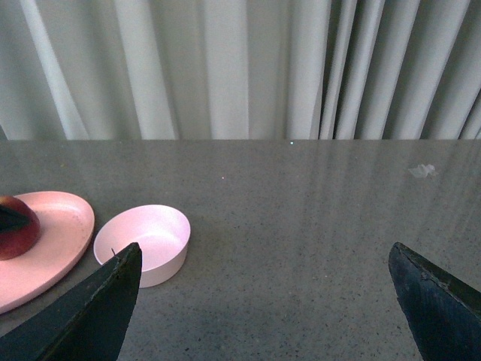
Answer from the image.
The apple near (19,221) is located 41.9 centimetres from the end effector's fingertips.
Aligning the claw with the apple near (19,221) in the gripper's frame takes 30.2 centimetres to the left and 16.9 centimetres down.
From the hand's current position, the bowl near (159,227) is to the left.
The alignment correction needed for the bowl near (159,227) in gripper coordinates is 12.7 centimetres to the left and 20.3 centimetres down.
